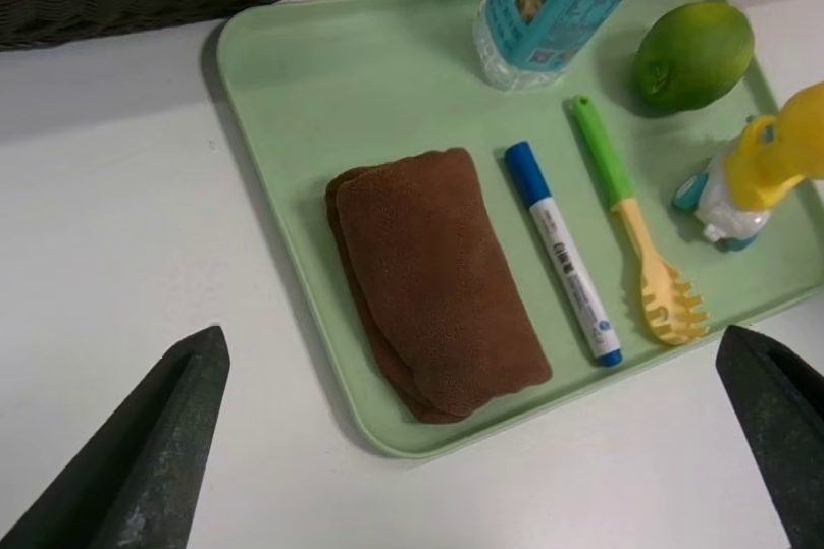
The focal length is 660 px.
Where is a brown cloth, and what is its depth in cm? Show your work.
Location: (444, 317)
Edges: (387, 164), (478, 407)
Apparent size = √((478 − 387)² + (407 − 164)²) = 259 px
Physical size ≈ 12.8 cm
Distance from the camera = focal length × physical size / apparent size = 660 × 12.8 / 259 = 32.6 cm
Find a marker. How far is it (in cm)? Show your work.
Location: (529, 181)
Edges: (513, 146), (614, 364)
Apparent size = √((614 − 513)² + (364 − 146)²) = 240 px
Physical size ≈ 14.4 cm
Distance from the camera = focal length × physical size / apparent size = 660 × 14.4 / 240 = 39.6 cm
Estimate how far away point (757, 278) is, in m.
0.452
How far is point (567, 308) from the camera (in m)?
0.400
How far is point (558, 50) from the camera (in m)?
0.381
